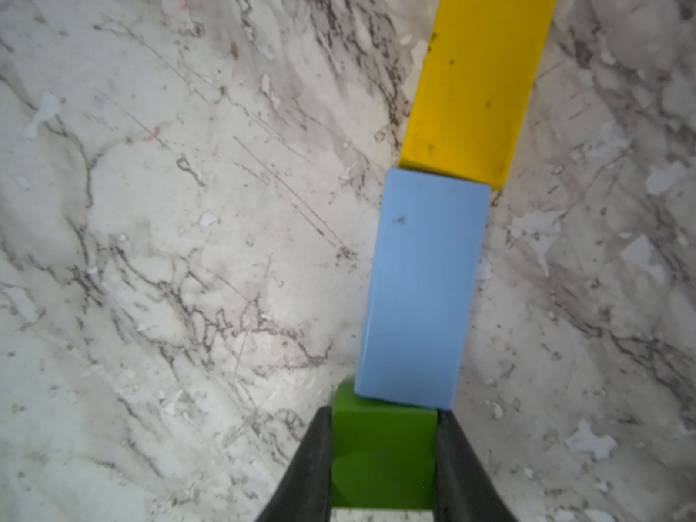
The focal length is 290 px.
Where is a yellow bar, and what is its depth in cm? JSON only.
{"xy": [476, 89], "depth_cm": 7.8}
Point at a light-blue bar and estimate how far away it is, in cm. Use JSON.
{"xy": [424, 289], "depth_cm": 8.2}
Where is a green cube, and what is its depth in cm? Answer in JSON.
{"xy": [383, 456], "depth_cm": 8.4}
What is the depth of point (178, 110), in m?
0.09
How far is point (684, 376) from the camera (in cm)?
9.8
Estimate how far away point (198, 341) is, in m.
0.10
